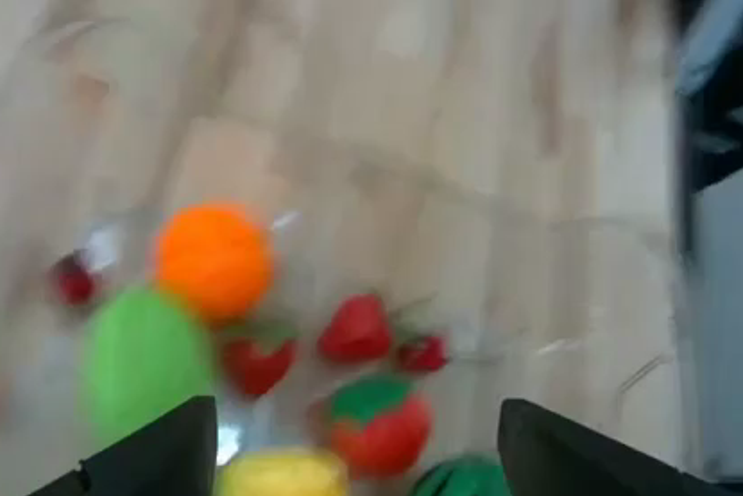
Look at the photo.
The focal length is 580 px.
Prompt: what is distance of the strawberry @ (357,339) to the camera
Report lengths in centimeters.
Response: Seen from the camera, the strawberry @ (357,339) lies at a depth of 27.3 centimeters.

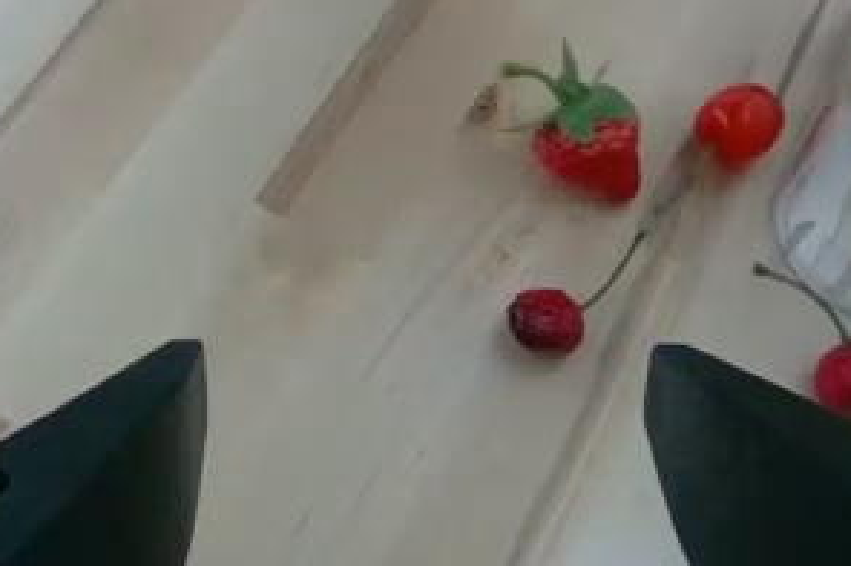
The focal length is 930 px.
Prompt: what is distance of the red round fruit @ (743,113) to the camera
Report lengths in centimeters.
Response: Seen from the camera, the red round fruit @ (743,113) lies at a depth of 28.3 centimeters.

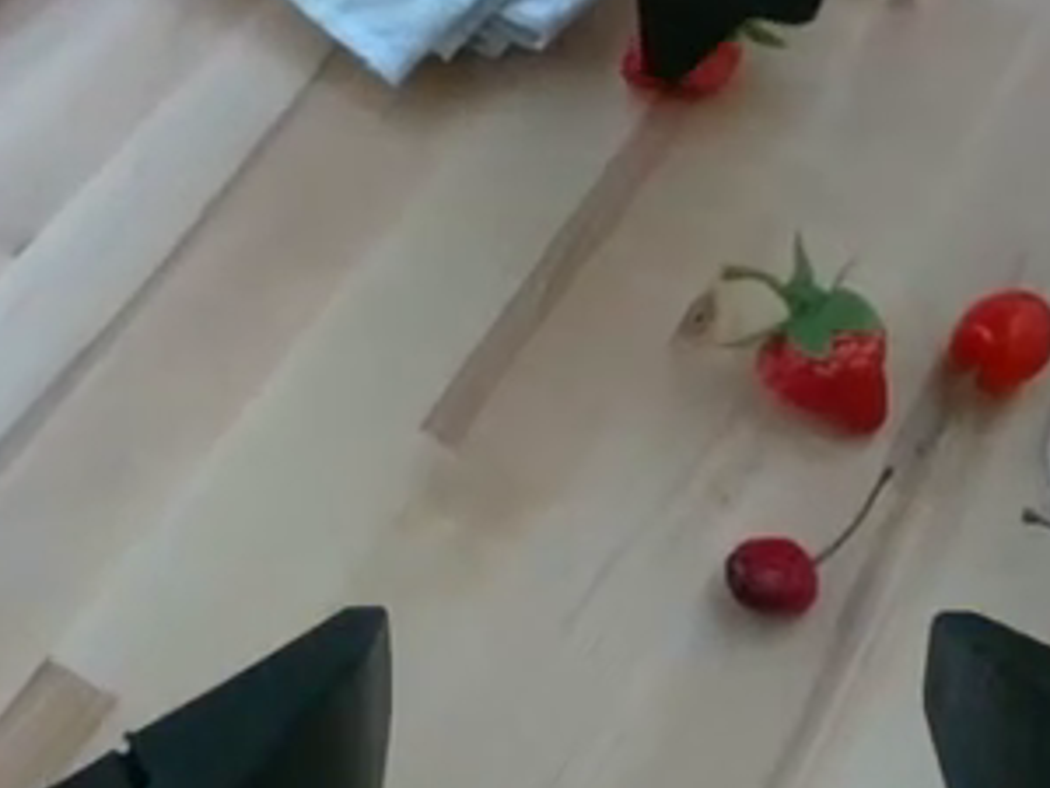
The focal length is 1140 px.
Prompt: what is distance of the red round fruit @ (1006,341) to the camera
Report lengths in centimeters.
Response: Seen from the camera, the red round fruit @ (1006,341) lies at a depth of 28.5 centimeters.

